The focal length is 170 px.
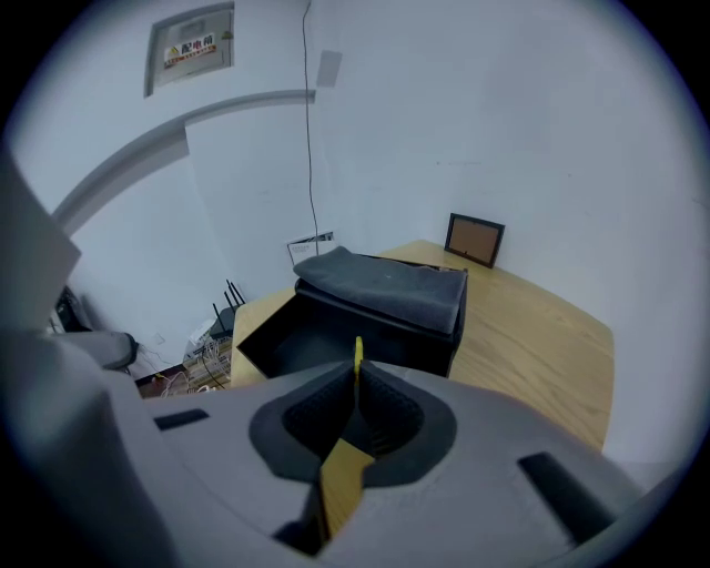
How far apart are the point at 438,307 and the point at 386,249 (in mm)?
620

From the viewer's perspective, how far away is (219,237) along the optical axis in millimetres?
714

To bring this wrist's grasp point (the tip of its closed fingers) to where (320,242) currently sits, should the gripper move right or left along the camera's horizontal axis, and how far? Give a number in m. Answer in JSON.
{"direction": "left", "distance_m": 0.189}

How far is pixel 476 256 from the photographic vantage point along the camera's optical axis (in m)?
0.385

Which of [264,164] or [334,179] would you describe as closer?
[264,164]

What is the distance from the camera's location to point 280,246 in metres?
0.896

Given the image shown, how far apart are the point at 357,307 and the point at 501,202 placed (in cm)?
40.6

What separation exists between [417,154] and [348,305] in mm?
511

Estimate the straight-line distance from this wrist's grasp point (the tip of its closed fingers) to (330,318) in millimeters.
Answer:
157

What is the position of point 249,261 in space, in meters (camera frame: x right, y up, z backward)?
(-0.596, 0.107, -0.842)

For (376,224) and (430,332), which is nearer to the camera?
(430,332)

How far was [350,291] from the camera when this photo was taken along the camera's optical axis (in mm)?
215

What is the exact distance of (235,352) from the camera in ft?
0.811

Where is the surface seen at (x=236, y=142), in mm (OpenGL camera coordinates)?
(-566, 658, -560)

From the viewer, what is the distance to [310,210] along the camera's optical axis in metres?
0.889

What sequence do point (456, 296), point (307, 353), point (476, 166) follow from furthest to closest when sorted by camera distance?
1. point (476, 166)
2. point (307, 353)
3. point (456, 296)

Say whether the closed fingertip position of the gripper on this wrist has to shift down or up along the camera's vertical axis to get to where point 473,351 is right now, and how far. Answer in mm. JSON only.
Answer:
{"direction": "down", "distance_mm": 47}

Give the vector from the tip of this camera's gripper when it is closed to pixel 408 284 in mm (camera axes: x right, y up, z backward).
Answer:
(76, 48, -105)

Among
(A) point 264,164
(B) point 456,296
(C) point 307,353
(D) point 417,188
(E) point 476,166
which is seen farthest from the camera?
(A) point 264,164

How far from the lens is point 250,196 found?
2.333 ft

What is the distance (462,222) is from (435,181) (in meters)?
0.145

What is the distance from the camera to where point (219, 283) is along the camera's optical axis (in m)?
0.863

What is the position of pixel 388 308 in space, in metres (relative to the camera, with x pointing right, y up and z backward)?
(0.037, -0.032, -0.183)

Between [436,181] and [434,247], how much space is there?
7.88 inches

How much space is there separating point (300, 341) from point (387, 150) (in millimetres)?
656

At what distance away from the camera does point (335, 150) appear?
0.778 meters

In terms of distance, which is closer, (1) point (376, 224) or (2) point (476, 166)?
(2) point (476, 166)
